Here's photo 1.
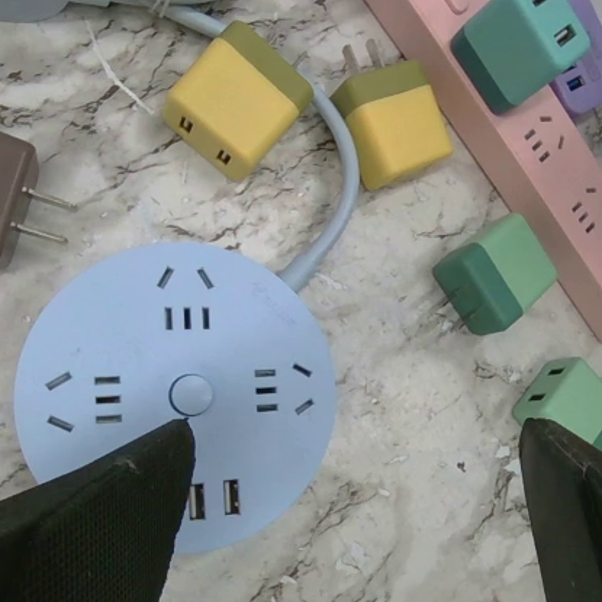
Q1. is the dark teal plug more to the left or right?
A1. right

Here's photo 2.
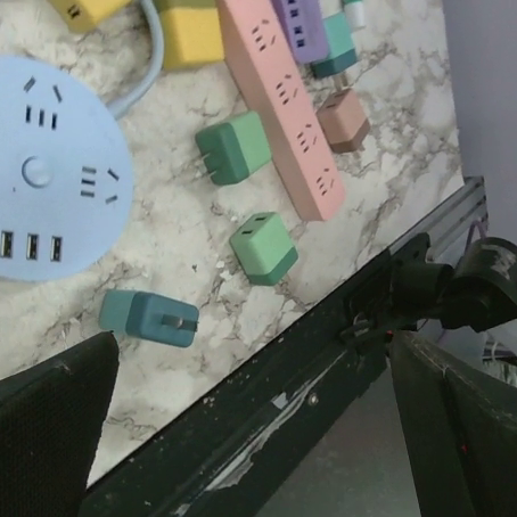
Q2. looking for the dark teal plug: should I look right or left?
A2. left

